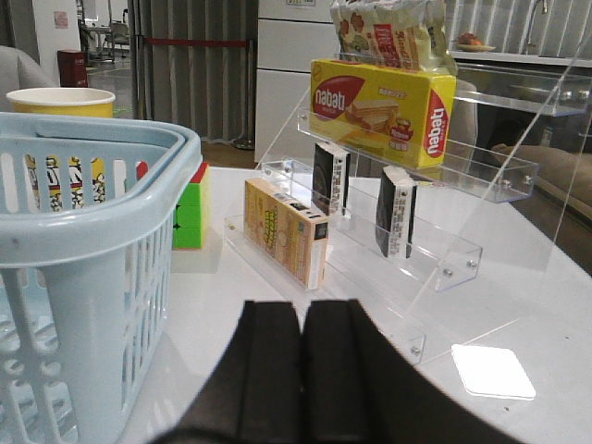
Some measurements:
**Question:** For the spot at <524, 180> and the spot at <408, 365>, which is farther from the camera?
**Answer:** the spot at <524, 180>

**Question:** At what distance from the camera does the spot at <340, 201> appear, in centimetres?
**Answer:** 50.9 centimetres

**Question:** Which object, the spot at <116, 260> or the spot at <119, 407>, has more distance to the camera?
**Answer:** the spot at <119, 407>

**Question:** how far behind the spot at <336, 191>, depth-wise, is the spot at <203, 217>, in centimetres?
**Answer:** 7.8 centimetres

